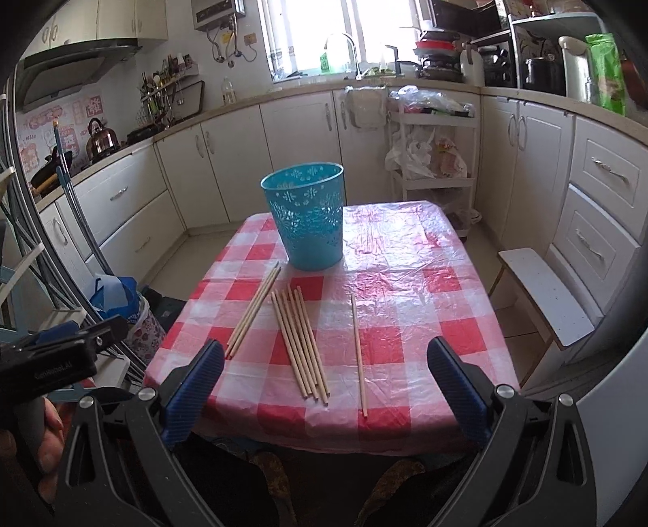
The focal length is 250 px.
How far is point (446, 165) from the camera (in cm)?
100.7
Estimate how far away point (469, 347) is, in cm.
26.7
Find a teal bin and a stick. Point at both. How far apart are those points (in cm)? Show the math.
Teal bin: pixel (304, 198), depth ≈ 34.3 cm
Stick: pixel (359, 350), depth ≈ 29.5 cm
Offset in the image plane ≈ 21.3 cm
Depth offset = 34.3 − 29.5 = 4.8 cm
Distance = √(offset in the image plane² + depth offset²) = √(21.3² + 4.8²) = 21.8 cm
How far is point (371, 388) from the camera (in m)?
0.253
